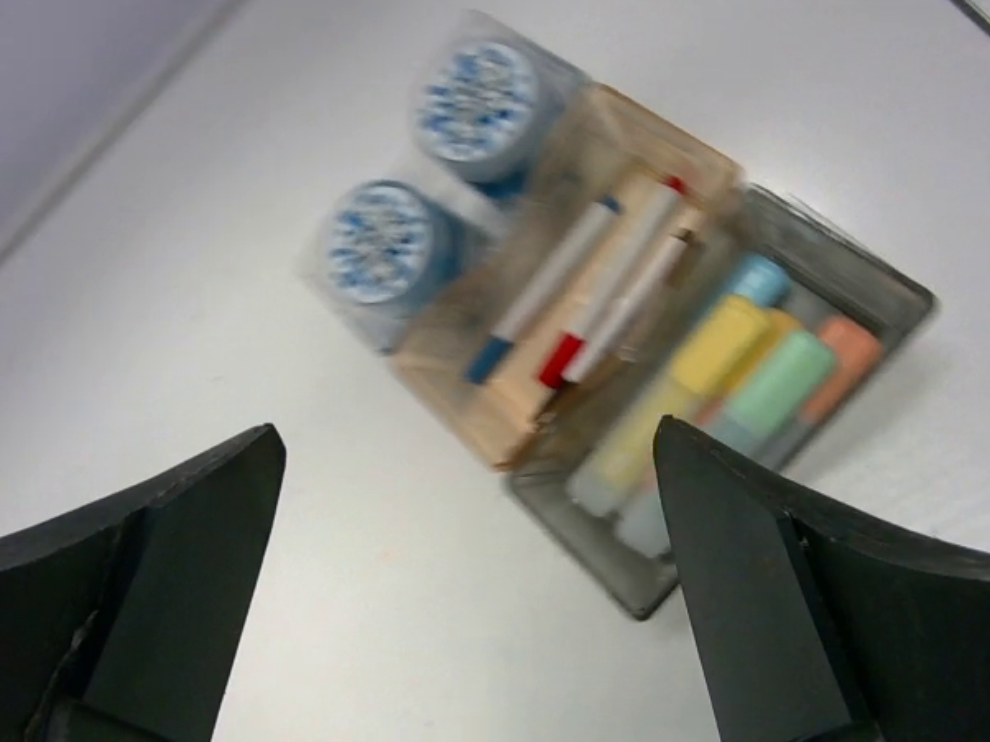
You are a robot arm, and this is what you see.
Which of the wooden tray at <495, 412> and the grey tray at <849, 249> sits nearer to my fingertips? The grey tray
